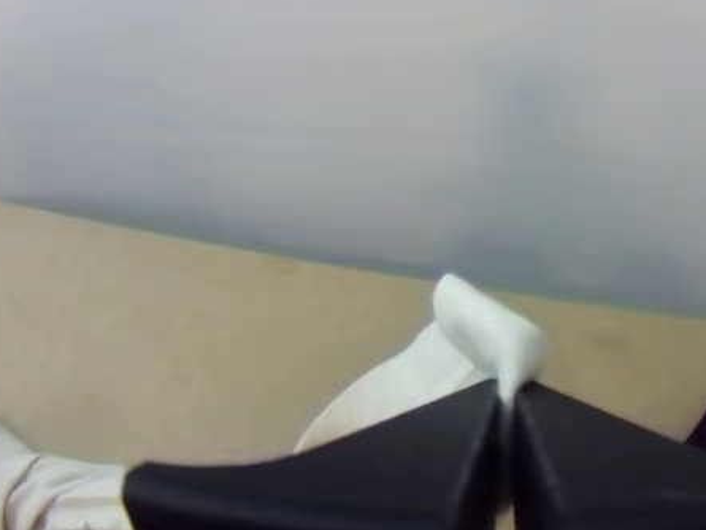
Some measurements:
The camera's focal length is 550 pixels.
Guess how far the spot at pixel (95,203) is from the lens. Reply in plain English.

The spot at pixel (95,203) lies at roughly 62.9 cm from the camera.

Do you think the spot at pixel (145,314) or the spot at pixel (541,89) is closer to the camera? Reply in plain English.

Of the spot at pixel (145,314) and the spot at pixel (541,89), nearest the camera position is the spot at pixel (541,89).

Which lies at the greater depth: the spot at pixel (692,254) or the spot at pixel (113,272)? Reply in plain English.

Of the two, the spot at pixel (692,254) and the spot at pixel (113,272), the farther is the spot at pixel (113,272).

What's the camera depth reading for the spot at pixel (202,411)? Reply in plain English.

The camera depth at the spot at pixel (202,411) is 41.3 cm.

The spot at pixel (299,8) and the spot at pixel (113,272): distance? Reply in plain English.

Straight-line distance, the spot at pixel (299,8) to the spot at pixel (113,272): 32.6 cm.

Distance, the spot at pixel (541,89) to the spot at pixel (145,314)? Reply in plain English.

The spot at pixel (541,89) and the spot at pixel (145,314) sit about 40.3 cm from each other.

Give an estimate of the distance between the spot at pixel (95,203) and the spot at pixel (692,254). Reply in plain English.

A straight line from the spot at pixel (95,203) to the spot at pixel (692,254) would be 67.2 cm long.

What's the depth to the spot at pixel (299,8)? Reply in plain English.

Measured from the camera, the spot at pixel (299,8) is 39.7 cm away.

